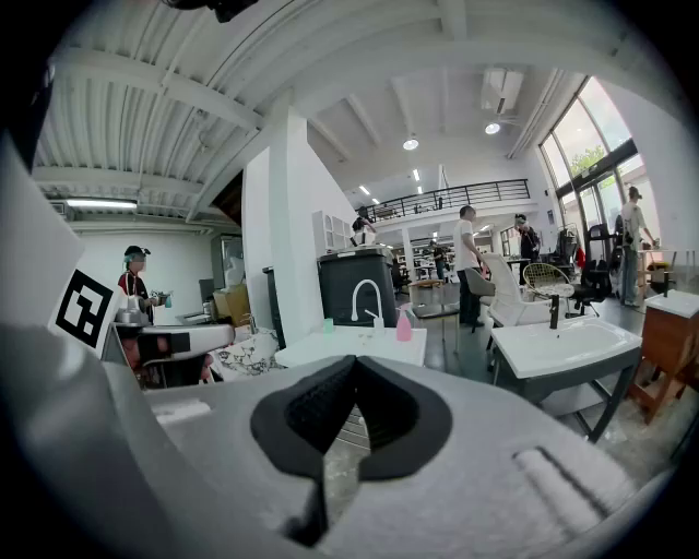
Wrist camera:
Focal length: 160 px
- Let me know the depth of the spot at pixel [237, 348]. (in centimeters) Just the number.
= 91.7
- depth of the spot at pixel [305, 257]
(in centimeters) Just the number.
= 112.3
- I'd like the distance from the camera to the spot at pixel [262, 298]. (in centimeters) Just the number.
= 177.0
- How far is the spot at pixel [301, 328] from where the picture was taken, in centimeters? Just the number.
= 104.3
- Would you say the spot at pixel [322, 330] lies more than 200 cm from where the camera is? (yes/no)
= No
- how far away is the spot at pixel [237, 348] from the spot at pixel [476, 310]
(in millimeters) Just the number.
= 2336
